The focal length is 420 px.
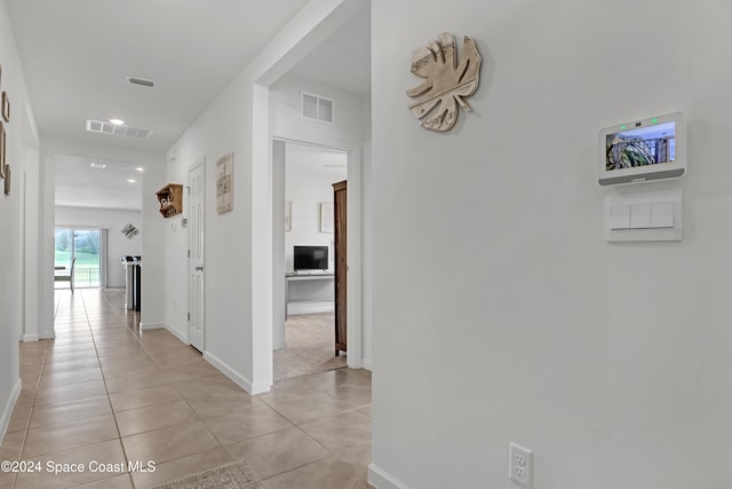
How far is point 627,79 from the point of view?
1072 mm

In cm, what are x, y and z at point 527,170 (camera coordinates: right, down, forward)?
(50, -23, 131)

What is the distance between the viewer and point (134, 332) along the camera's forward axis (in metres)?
5.61

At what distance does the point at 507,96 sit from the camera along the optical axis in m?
1.37

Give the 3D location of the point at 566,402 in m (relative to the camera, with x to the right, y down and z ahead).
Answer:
(0.58, 0.45, 1.20)

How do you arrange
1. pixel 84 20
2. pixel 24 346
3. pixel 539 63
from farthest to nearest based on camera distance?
1. pixel 24 346
2. pixel 84 20
3. pixel 539 63

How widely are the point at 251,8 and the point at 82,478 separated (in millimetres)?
2699

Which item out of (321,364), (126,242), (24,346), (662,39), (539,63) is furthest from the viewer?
(126,242)

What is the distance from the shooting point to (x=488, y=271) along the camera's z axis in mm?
1427

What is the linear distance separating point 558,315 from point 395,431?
0.97 m

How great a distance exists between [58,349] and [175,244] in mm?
1696

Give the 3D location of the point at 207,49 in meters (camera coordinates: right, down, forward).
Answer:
(-1.16, -1.43, 3.08)

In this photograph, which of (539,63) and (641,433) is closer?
(641,433)

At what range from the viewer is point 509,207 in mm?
1360

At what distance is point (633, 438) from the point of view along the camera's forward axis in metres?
1.07

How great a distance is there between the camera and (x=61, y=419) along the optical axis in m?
2.69

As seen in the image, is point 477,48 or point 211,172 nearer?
point 477,48

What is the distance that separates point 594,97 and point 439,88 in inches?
24.0

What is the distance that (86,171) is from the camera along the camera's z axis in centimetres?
749

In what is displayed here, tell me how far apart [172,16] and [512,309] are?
106 inches

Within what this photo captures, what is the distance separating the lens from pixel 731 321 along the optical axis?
2.98ft

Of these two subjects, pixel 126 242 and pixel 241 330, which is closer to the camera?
pixel 241 330

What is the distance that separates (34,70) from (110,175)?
4987 millimetres
